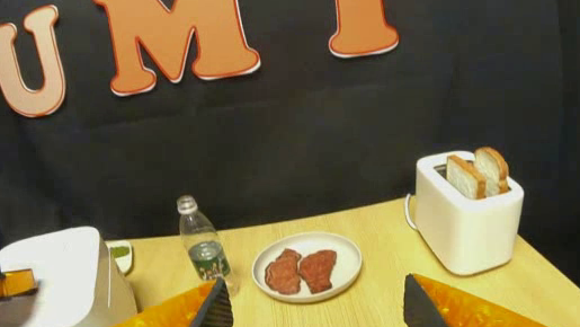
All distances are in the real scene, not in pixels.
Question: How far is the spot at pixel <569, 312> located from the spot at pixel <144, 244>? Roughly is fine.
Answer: Approximately 0.86 m.

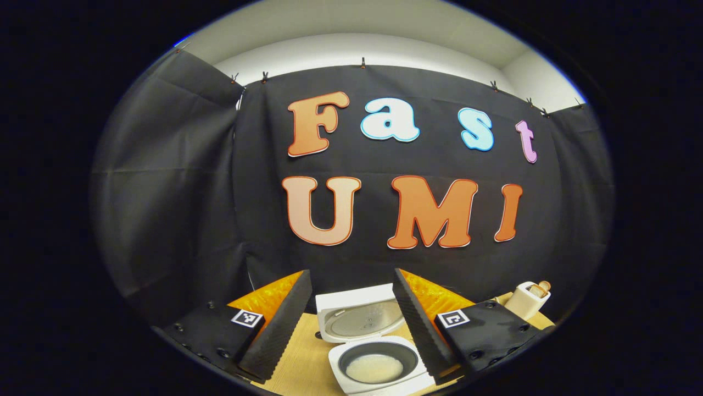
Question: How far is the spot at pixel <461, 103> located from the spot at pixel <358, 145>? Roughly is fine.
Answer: Approximately 0.50 m.

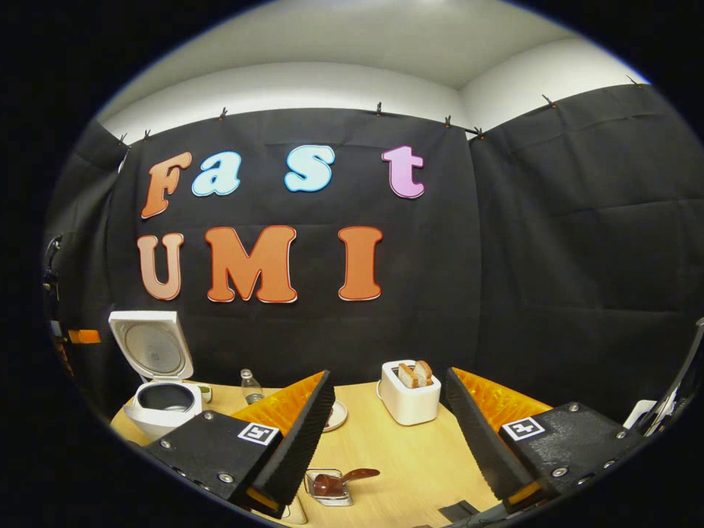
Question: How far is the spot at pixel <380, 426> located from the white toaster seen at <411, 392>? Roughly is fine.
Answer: Approximately 0.17 m.

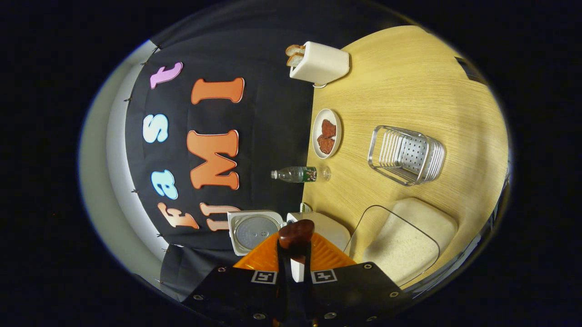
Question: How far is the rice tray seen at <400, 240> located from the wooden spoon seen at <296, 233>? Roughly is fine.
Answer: Approximately 0.23 m.

